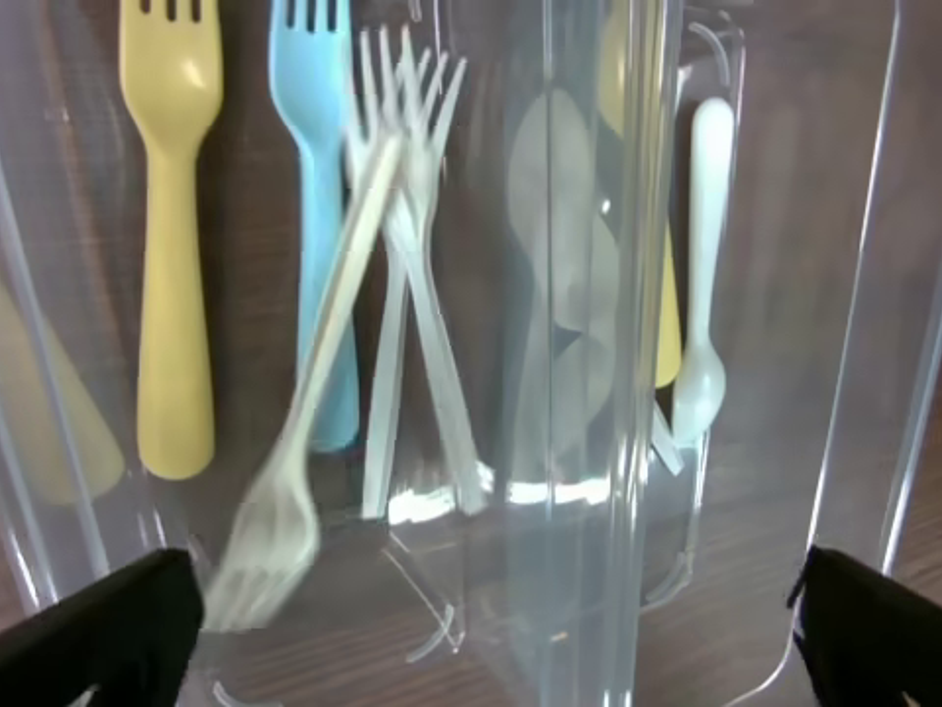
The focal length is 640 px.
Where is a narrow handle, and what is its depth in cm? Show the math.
Position in the image: (173, 385)
Edges: (175, 156), (175, 478)
Span in pixels = 478 − 156 = 322 px
Real span ≈ 10.2 cm
Depth = focal length × real span ÷ span in pixels = 640 × 10.2 ÷ 322 = 20.3 cm
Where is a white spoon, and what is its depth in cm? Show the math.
Position in the image: (701, 380)
Edges: (696, 441), (720, 99)
Span in pixels = √((720 − 696)² + (441 − 99)²) = 343 px
Real span ≈ 15.9 cm
Depth = focal length × real span ÷ span in pixels = 640 × 15.9 ÷ 343 = 29.7 cm
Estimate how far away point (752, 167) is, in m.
0.29
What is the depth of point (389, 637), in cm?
27.3
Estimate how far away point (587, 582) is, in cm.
31.5
